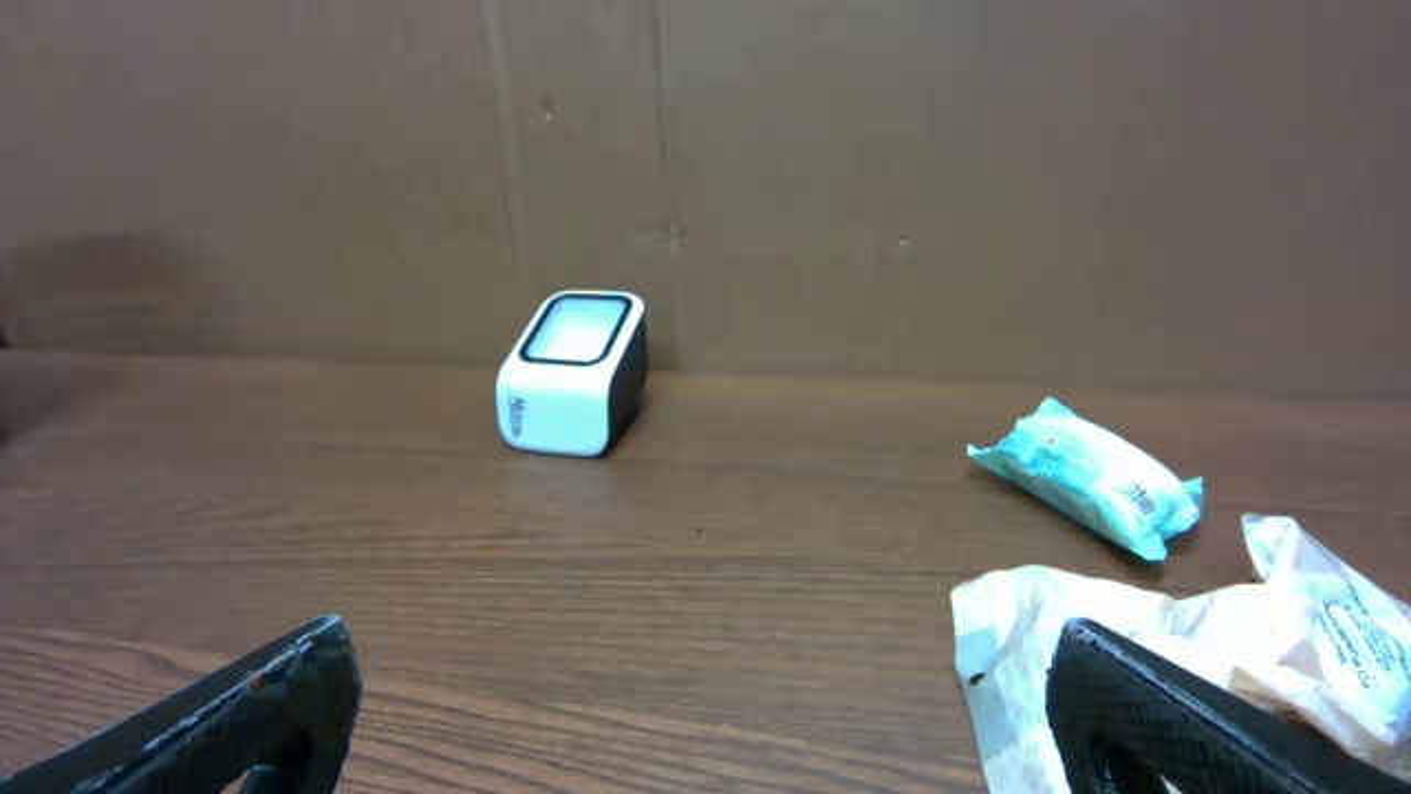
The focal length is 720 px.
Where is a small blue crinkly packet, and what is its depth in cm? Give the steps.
Pixel: (1074, 464)
Opposite edges: (1066, 512), (1111, 433)
Span in the image = √((1111 - 1066)² + (512 - 433)²) = 91 px
Physical span ≈ 5.2 cm
Distance = focal length · physical span / span in the image = 720 · 5.2 / 91 = 41.1 cm
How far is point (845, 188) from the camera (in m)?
0.570
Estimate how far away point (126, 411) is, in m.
0.650
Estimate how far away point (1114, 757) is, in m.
0.082
